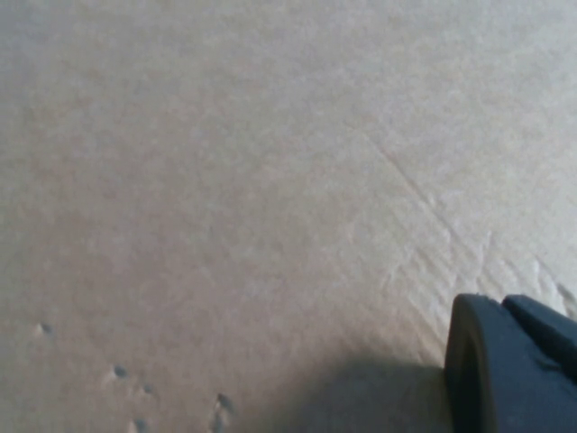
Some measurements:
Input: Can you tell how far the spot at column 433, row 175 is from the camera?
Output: ~16.3 centimetres.
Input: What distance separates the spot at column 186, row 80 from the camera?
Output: ~16.4 centimetres.
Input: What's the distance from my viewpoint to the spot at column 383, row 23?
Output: ~19.6 centimetres.
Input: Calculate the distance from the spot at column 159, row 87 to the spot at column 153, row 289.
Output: ~6.5 centimetres.
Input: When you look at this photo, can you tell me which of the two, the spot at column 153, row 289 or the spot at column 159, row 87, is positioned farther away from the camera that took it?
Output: The spot at column 159, row 87.
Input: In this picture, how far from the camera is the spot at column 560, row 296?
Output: ~14.8 centimetres.
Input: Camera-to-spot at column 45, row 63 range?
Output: ~15.8 centimetres.
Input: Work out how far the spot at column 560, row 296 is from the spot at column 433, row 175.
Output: ~4.7 centimetres.
